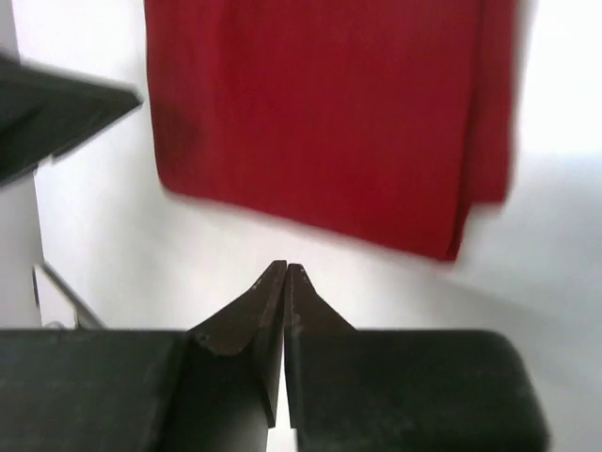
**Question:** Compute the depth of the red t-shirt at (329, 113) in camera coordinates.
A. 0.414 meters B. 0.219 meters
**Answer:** B. 0.219 meters

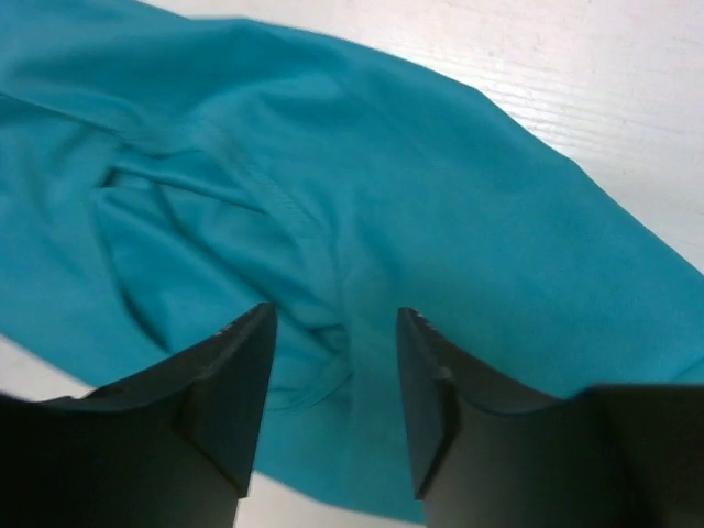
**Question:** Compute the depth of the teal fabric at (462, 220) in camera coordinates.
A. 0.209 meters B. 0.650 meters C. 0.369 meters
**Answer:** A. 0.209 meters

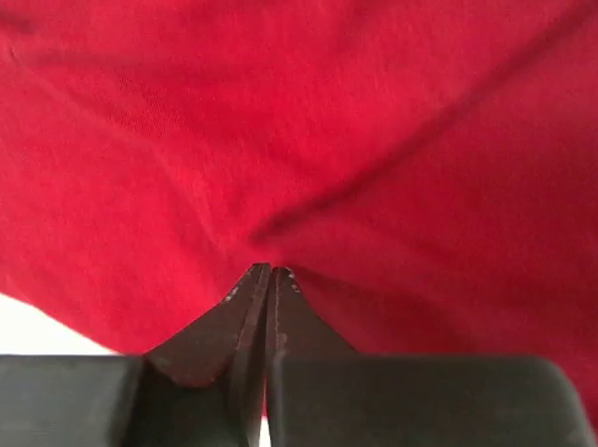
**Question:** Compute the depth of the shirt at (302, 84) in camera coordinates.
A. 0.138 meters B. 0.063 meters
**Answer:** A. 0.138 meters

